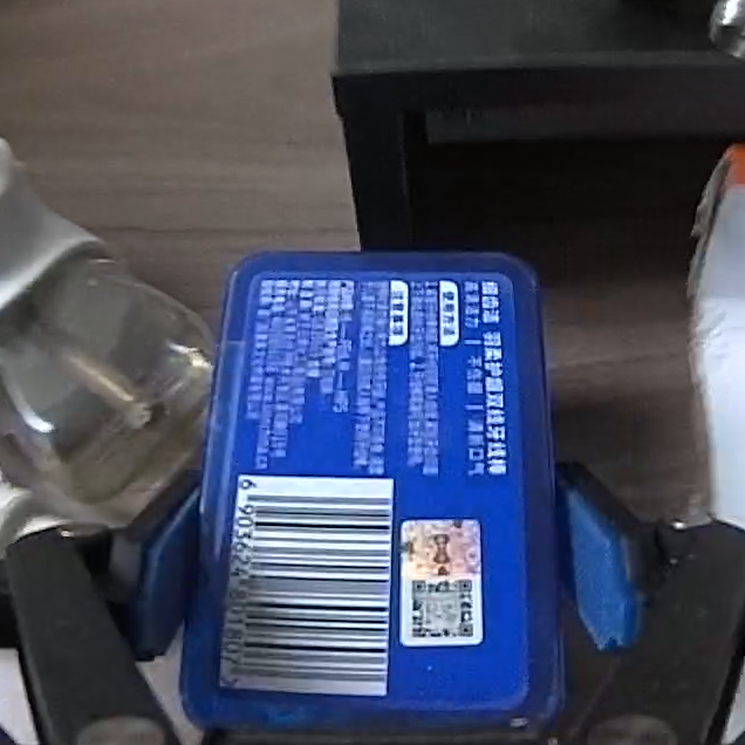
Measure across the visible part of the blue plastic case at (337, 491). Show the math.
Physical size ≈ 5.1 cm
Edge pixels: (203, 491), (553, 491)
Apparent size = 553 - 203 = 350 px
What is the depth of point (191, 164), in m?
0.26
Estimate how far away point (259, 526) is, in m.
0.12
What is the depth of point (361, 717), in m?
0.10
